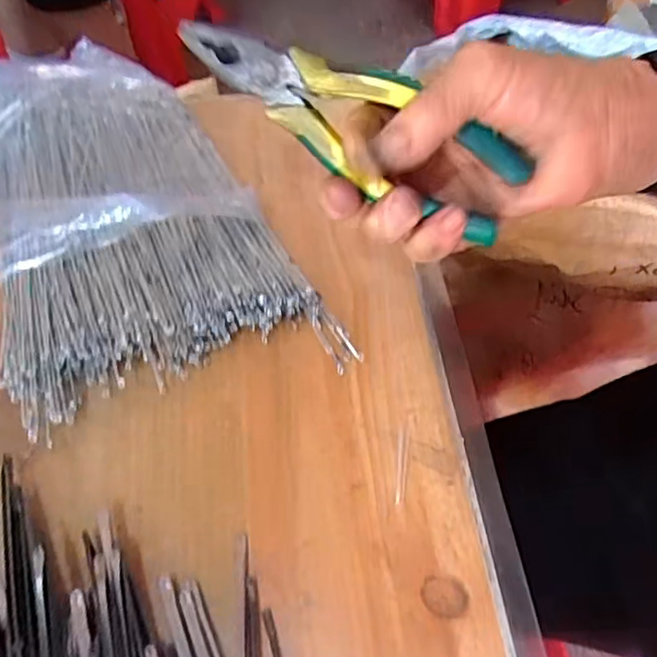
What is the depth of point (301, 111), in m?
0.254
